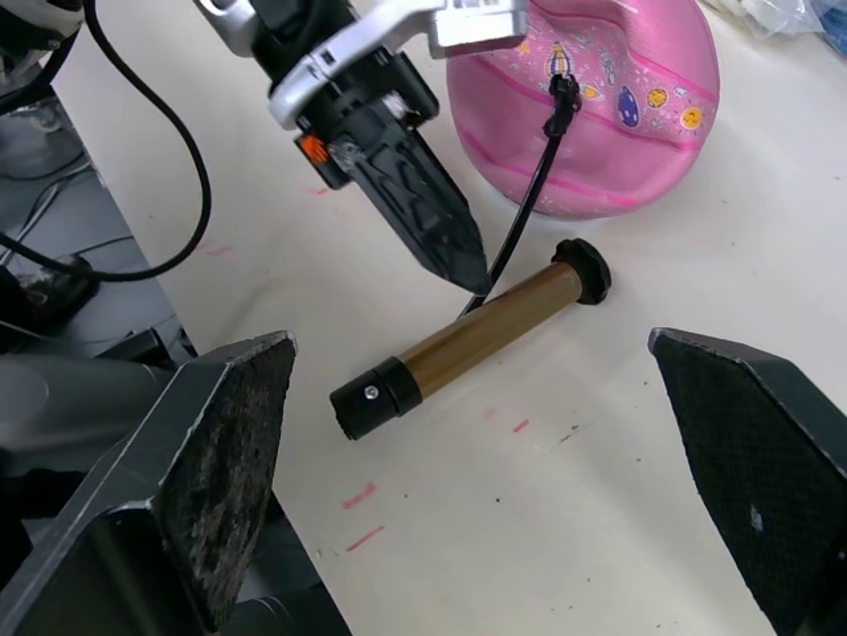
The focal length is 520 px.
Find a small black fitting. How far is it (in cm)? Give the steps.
Position in the image: (580, 255)
Edge pixels: (565, 241), (604, 299)
Apparent size = √((604 − 565)² + (299 − 241)²) = 70 px
Physical size ≈ 4.6 cm
Depth = focal length × physical size / apparent size = 520 × 4.6 / 70 = 34.2 cm
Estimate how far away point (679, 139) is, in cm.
30.0
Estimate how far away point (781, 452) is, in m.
0.066
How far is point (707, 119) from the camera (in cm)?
30.0
